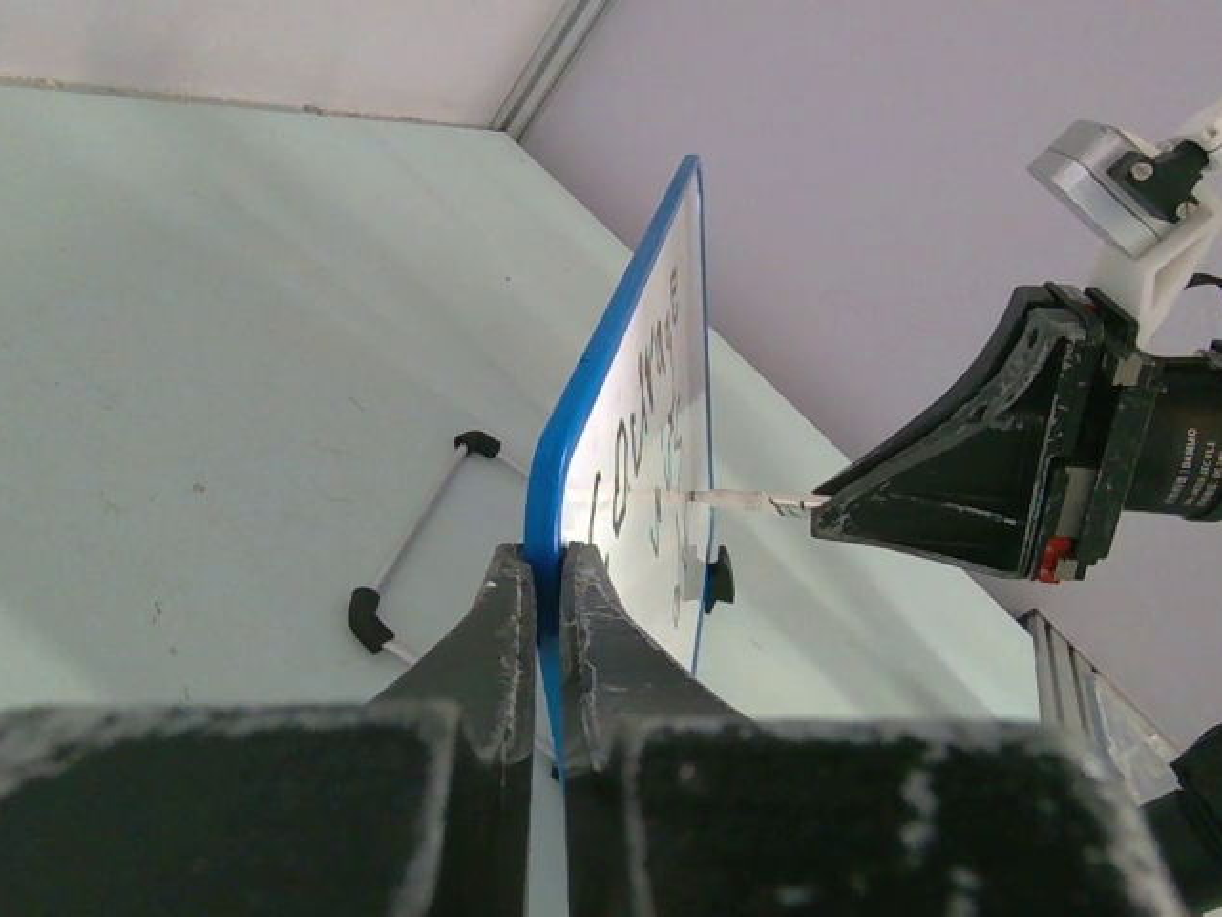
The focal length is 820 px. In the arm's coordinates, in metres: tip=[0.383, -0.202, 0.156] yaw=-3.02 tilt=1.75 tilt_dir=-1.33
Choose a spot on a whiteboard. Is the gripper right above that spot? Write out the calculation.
Whiteboard: at (596, 514)
Where the gripper would land: (255, 898)
Offset right in the image: about 0.013 m
Offset up in the image: about 0.026 m
Image right, in the arm's axes = (cos(yaw), sin(yaw)) = (cos(-3.02), sin(-3.02)) = (-0.993, -0.121)
Image up, in the arm's axes = (-sin(yaw), cos(yaw)) = (0.121, -0.993)
Move = offset right * image right + offset up * image up = 0.013 * (-0.993, -0.121) + 0.026 * (0.121, -0.993) = (-0.010, -0.027) m
Goal = tip + move = (0.383, -0.202) + (-0.010, -0.027) = (0.373, -0.229) m
Length of the move = sqrt((-0.010)^2 + (-0.027)^2) = 0.029 m
Lined up (within 0.02 m)? 0.029 >= 0.02, so no
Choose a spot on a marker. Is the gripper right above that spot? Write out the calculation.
Marker: at (793, 505)
Where the gripper would land: (255, 898)
Offset right in the image: about 0.150 m
Offset up in the image: about 0.159 m
Image right, in the arm's axes = (cos(yaw), sin(yaw)) = (cos(-3.02), sin(-3.02)) = (-0.993, -0.121)
Image up, in the arm's axes = (-sin(yaw), cos(yaw)) = (0.121, -0.993)
Move = offset right * image right + offset up * image up = 0.150 * (-0.993, -0.121) + 0.159 * (0.121, -0.993) = (-0.130, -0.176) m
Goal = tip + move = (0.383, -0.202) + (-0.130, -0.176) = (0.253, -0.378) m
Length of the move = sqrt((-0.130)^2 + (-0.176)^2) = 0.219 m
Lined up (within 0.02 m)? 0.219 >= 0.02, so no
